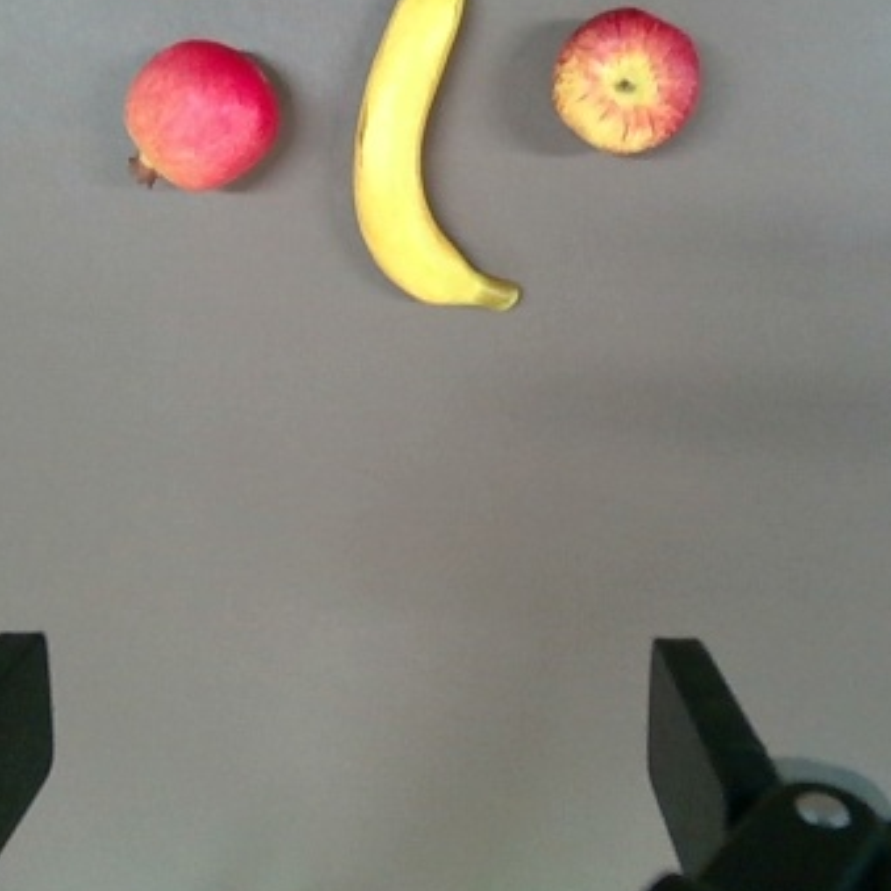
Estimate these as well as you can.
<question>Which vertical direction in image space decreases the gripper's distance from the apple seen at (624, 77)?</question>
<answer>Up</answer>
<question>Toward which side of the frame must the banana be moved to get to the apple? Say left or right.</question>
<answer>Right</answer>
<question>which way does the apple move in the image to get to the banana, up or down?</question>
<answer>Down</answer>
